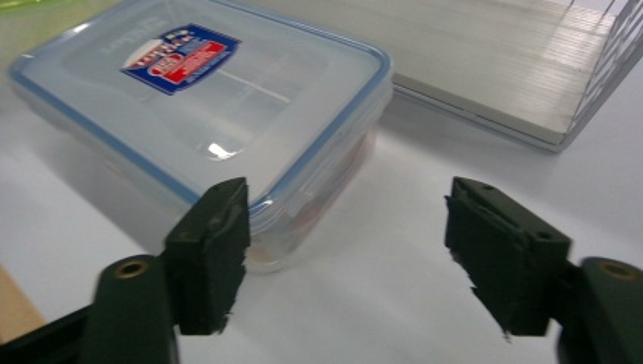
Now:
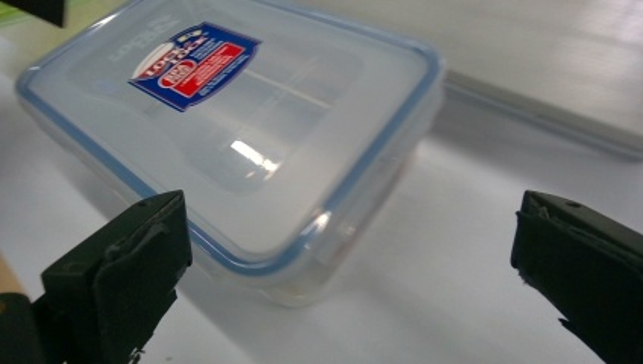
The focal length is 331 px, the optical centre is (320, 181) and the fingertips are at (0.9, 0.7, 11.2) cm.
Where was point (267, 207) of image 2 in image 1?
[242, 173]
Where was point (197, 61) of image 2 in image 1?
[184, 55]
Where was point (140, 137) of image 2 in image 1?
[131, 115]
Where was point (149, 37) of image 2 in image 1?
[139, 34]
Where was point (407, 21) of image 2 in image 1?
[370, 34]
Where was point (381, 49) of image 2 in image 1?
[342, 50]
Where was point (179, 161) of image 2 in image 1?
[168, 135]
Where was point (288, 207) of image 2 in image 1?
[259, 172]
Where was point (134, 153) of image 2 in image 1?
[125, 129]
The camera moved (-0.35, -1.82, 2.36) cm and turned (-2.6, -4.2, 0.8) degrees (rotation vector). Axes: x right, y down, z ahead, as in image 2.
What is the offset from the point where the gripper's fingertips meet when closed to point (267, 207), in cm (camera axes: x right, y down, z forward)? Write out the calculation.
Match in image 1: (242, 173)
Lens distortion: small
Without the rotation = (242, 173) rotated by (2.6, 4.2, -0.8) degrees = (267, 159)
Shift in y = 159 - 207 = -48 px
Pixels from centre = 159 - 181 = -22 px
Depth = (focal length * move down - pixels from centre * move ahead) / shift = (331 * (-1.82) - (-22) * 2.36) / (-48) = (-602.42 - (-51.92)) / (-48) = -550.5 / (-48) = 11.5 cm
Right of the camera = (x - centre x) * depth / focal length = (267 - 320) * 11.5 / 331 = -1.8 cm
Down from the camera = (y - centre y) * depth / focal length = (207 - 181) * 11.5 / 331 = 0.9 cm
Offset = (right, down, depth) - fingertips = (-1.8, 0.9, 11.5) - (0.9, 0.7, 11.2) = (-2.7, 0.2, 0.3) cm
Is that point where the fingertips would close? maybe
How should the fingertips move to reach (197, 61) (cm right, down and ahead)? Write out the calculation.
Match in image 1: (184, 55)
Lens distortion: small
Without the rotation = (184, 55) rotated by (2.6, 4.2, -0.8) degrees = (208, 43)
Shift in y = 43 - 61 = -18 px
Pixels from centre = 43 - 181 = -138 px
Depth = (focal length * move down - pixels from centre * move ahead) / shift = (331 * (-1.82) - (-138) * 2.36) / (-18) = (-602.42 - (-325.68)) / (-18) = -276.74 / (-18) = 15.4 cm
Right of the camera = (x - centre x) * depth / focal length = (197 - 320) * 15.4 / 331 = -5.7 cm
Down from the camera = (y - centre y) * depth / focal length = (61 - 181) * 15.4 / 331 = -5.6 cm
Offset = (right, down, depth) - fingertips = (-5.7, -5.6, 15.4) - (0.9, 0.7, 11.2) = (-6.6, -6.3, 4.2) cm
Is that point where the fingertips would close? no
